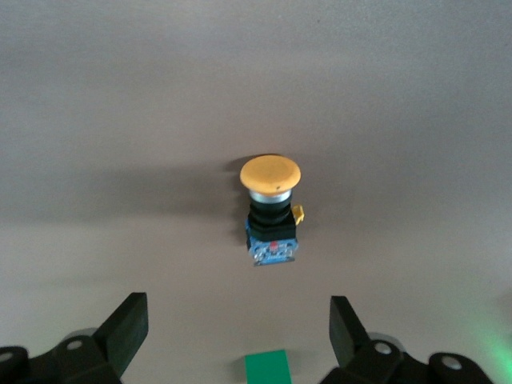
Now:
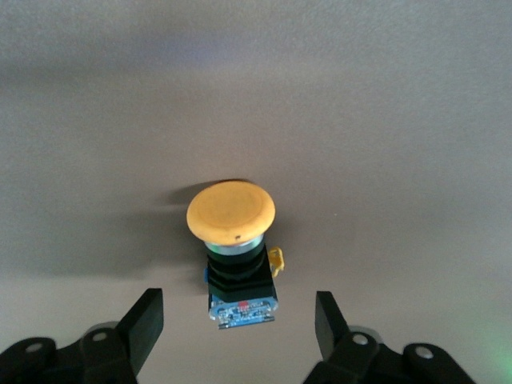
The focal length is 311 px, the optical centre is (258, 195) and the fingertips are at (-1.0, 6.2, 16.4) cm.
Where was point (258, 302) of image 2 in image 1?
[284, 243]
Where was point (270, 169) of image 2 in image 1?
[296, 147]
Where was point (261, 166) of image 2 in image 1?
[289, 145]
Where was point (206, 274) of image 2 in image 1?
[247, 222]
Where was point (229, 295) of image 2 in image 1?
[264, 236]
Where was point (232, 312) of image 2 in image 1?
[265, 251]
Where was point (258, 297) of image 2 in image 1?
[285, 238]
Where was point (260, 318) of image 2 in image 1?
[284, 258]
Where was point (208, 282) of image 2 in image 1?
[249, 227]
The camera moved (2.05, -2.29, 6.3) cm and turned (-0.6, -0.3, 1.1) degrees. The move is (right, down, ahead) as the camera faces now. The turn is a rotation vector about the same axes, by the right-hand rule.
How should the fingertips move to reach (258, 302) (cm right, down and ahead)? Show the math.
Match in image 1: (284, 243)
Lens distortion: small
Without the rotation = (284, 243) rotated by (0.6, 0.3, -1.1) degrees = (286, 239)
Shift in y = 239 - 302 = -63 px
Pixels from centre = 239 - 195 = 44 px
Depth = (focal length · move down - pixels from centre · move ahead) / shift = (311 · (-2.29) - 44 · 6.3) / (-63) = (-712.19 - 277.2) / (-63) = -989.39 / (-63) = 15.7 cm
Right of the camera = (x - centre x) · depth / focal length = (258 - 258) · 15.7 / 311 = 0.0 cm
Down from the camera = (y - centre y) · depth / focal length = (302 - 195) · 15.7 / 311 = 5.4 cm
Offset = (right, down, depth) - fingertips = (0.0, 5.4, 15.7) - (-1.0, 6.2, 16.4) = (1.0, -0.8, -0.7) cm
Between the fingers? yes
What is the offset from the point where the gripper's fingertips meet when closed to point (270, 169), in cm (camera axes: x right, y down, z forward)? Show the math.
Match in image 1: (296, 147)
Lens distortion: small
Without the rotation = (296, 147) rotated by (0.6, 0.3, -1.1) degrees = (297, 143)
Shift in x = 297 - 270 = 27 px
Pixels from centre = 297 - 258 = 39 px
Depth = (focal length · move right - pixels from centre · move ahead) / shift = (311 · 2.05 - 39 · 6.3) / 27 = (637.55 - 245.7) / 27 = 391.85 / 27 = 14.5 cm
Right of the camera = (x - centre x) · depth / focal length = (270 - 258) · 14.5 / 311 = 0.6 cm
Down from the camera = (y - centre y) · depth / focal length = (169 - 195) · 14.5 / 311 = -1.2 cm
Offset = (right, down, depth) - fingertips = (0.6, -1.2, 14.5) - (-1.0, 6.2, 16.4) = (1.6, -7.4, -1.9) cm
Between the fingers? no
